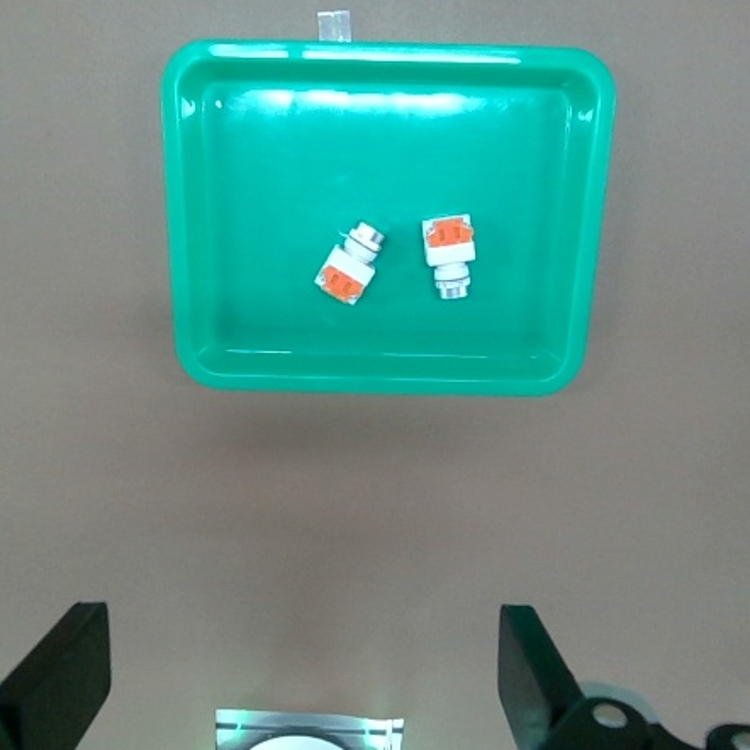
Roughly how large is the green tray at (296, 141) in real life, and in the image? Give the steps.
Physical size ~ 32.9 cm
Opposite edges: (169, 213), (600, 222)
Size in the image = sqrt((600 - 169)**2 + (222 - 213)**2) = 431 px
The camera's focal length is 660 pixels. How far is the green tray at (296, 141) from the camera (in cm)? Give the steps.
Depth = focal length * physical size / size in the image = 660 * 32.9 / 431 = 50.4 cm
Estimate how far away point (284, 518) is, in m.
0.608
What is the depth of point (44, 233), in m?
0.534
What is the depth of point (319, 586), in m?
0.630
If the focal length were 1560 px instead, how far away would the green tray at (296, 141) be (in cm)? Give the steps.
Depth = focal length * physical size / size in the image = 1560 * 32.9 / 431 = 119.1 cm
